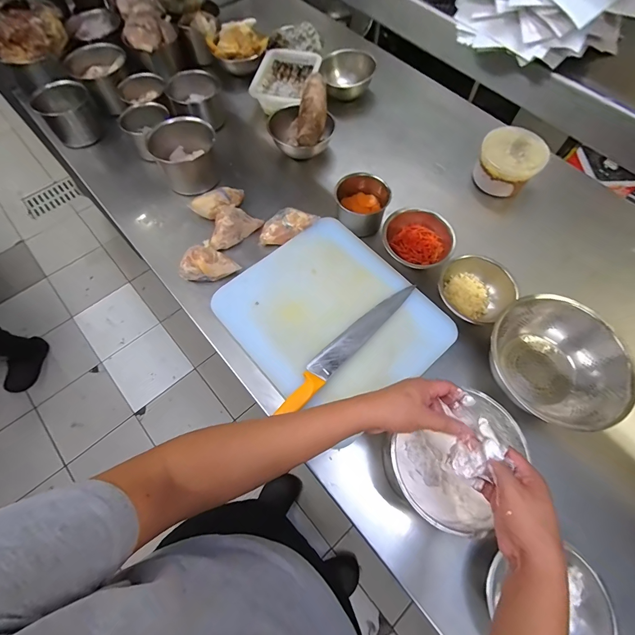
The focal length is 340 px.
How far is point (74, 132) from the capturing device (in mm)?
909

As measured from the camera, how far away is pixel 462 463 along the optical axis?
1.438 feet

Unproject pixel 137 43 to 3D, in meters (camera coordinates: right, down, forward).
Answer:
(-0.509, -0.774, 0.949)

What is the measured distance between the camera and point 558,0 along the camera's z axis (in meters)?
0.24

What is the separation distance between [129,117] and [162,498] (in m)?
0.95

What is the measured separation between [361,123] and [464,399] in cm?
89.5

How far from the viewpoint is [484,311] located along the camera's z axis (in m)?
0.70

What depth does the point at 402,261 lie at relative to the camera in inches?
27.92

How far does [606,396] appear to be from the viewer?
22.18 inches

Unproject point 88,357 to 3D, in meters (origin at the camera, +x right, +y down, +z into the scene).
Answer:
(-1.116, 0.194, 1.635)

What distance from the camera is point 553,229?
2.590ft

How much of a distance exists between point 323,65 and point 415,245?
66.6cm

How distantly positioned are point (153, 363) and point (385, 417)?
58.76 inches

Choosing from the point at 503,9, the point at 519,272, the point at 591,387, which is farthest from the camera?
the point at 519,272

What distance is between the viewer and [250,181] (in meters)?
0.91

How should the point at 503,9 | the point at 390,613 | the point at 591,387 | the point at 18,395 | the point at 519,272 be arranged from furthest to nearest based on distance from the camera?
the point at 18,395
the point at 390,613
the point at 519,272
the point at 591,387
the point at 503,9

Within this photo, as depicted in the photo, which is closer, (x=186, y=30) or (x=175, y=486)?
(x=175, y=486)

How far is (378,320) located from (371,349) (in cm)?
6.4

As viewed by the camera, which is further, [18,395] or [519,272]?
[18,395]

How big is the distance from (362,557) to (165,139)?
1.53 metres

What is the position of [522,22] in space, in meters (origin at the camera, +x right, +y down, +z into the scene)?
(0.156, -0.224, 0.256)

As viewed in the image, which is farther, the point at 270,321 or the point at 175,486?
the point at 270,321

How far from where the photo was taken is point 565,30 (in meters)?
0.24
